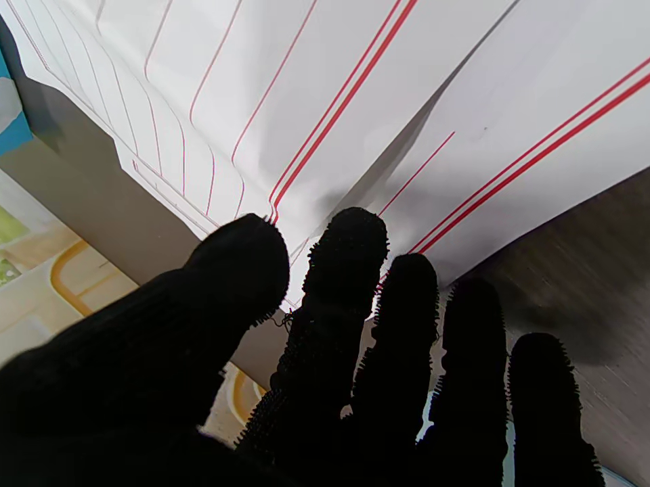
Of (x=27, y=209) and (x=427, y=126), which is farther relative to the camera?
(x=27, y=209)

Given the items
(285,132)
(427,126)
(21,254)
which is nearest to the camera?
(427,126)

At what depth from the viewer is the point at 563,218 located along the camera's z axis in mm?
90

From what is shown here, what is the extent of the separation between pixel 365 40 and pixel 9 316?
538 mm

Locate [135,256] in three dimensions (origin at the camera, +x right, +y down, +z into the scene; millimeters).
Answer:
(-201, 15, 413)

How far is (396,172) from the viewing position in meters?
0.11

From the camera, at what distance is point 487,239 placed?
10.9cm

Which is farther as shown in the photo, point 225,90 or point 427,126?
point 225,90

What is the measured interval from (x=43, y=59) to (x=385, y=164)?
199 mm

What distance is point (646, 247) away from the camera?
82 mm

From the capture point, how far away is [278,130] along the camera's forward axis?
0.13 m

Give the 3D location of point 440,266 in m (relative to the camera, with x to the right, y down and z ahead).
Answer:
(0.041, 0.008, 0.129)

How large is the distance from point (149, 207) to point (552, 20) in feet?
0.88

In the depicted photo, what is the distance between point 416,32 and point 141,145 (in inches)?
6.73

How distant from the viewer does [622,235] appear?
84 mm

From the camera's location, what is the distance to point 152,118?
177 millimetres

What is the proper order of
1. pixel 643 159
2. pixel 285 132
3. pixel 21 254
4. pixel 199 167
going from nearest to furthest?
pixel 643 159
pixel 285 132
pixel 199 167
pixel 21 254

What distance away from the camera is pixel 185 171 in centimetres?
19.6

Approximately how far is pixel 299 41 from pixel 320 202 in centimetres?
5.8

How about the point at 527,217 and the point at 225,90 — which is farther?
the point at 225,90

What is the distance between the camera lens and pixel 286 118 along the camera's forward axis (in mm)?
124

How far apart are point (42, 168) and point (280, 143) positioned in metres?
0.36

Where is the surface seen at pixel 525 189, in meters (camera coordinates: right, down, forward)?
(0.051, -0.014, 0.091)
